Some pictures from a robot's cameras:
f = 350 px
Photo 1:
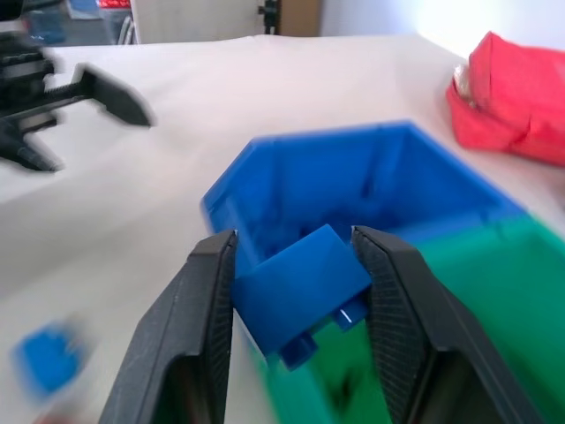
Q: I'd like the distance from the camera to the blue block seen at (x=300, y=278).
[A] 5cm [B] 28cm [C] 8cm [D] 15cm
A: [C]
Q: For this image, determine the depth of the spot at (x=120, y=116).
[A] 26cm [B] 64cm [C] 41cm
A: [A]
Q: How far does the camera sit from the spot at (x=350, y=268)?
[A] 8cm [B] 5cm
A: [A]
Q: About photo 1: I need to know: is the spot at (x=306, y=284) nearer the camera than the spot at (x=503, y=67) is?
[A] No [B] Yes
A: [B]
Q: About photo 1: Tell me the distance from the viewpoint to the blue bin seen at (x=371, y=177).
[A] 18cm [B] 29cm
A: [B]
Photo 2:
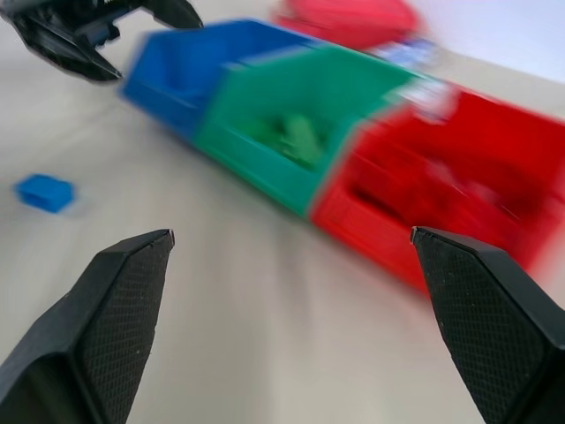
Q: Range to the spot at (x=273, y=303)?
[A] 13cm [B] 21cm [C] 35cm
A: [B]
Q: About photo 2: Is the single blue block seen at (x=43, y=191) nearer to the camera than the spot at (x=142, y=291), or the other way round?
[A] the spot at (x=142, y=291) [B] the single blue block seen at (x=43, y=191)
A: [A]
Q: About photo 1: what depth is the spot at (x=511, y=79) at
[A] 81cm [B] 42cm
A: [B]
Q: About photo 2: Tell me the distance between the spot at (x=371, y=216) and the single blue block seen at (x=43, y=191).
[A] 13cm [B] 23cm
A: [B]
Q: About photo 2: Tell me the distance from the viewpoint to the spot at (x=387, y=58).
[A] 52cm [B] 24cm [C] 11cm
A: [A]
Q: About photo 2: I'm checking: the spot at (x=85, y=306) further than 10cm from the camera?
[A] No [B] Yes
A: [A]
